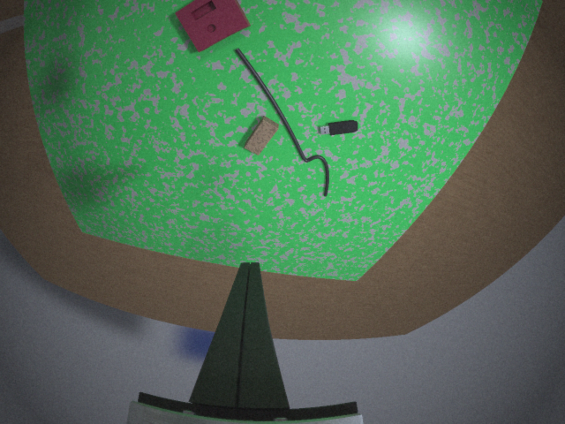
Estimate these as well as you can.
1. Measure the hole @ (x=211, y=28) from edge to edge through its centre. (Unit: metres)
0.010
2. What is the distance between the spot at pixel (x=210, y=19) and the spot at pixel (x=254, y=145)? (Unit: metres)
0.174
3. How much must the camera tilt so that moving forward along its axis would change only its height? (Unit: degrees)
46
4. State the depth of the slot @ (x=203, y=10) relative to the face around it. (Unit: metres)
0.010
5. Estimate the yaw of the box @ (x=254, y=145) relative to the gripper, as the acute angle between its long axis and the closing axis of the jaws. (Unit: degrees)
54
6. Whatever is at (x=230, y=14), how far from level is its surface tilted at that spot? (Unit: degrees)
0
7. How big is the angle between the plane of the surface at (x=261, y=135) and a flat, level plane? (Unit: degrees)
0
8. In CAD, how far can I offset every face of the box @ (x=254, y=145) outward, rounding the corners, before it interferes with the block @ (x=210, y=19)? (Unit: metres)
0.114
